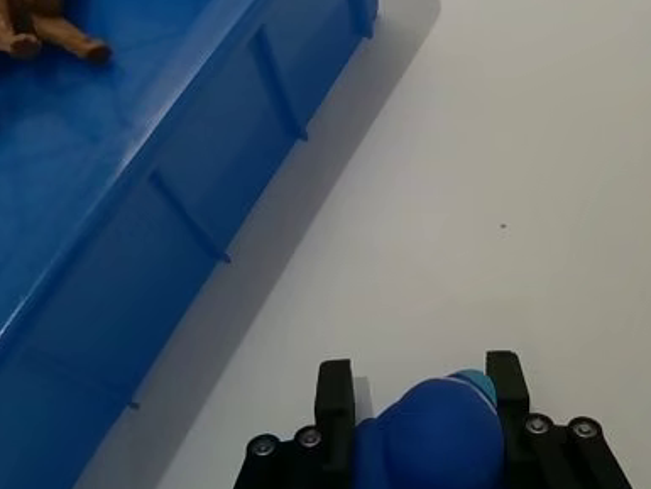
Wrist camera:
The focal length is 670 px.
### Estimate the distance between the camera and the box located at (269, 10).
Around 16.1 cm.

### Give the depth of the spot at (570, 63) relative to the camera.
The camera is 21.9 cm from the spot at (570, 63).

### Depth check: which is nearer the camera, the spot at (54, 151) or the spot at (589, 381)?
The spot at (589, 381) is in front.

